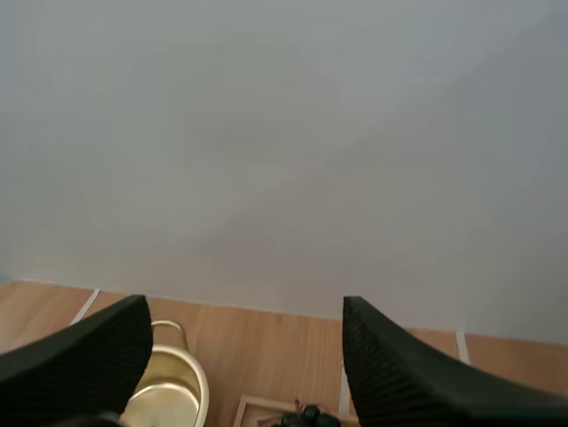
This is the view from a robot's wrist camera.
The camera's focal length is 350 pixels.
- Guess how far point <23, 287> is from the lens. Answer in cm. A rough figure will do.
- 65cm
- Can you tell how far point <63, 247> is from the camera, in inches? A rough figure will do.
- 23in
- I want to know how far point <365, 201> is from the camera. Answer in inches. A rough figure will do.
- 16in
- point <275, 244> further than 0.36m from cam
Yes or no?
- Yes
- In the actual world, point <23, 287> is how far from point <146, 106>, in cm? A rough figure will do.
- 51cm
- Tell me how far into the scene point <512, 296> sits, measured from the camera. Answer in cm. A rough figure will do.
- 45cm
